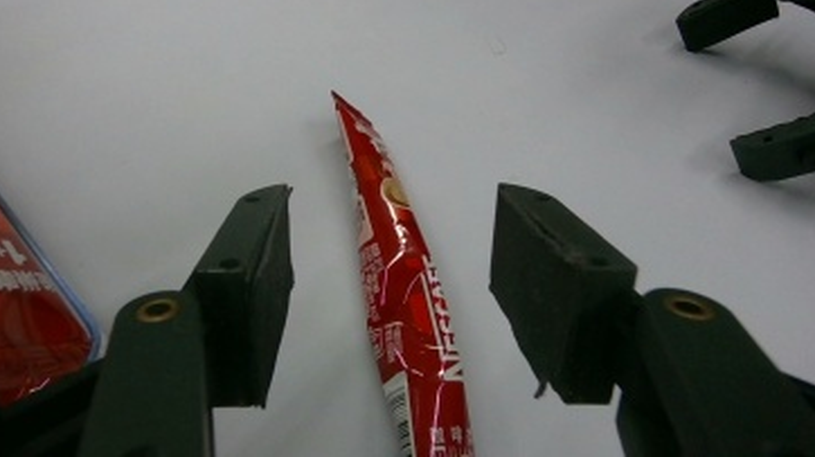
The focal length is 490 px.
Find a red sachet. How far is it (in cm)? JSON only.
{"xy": [410, 323], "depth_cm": 13.7}
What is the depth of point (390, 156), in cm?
19.5
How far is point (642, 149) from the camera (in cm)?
20.8
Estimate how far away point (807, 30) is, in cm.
28.3
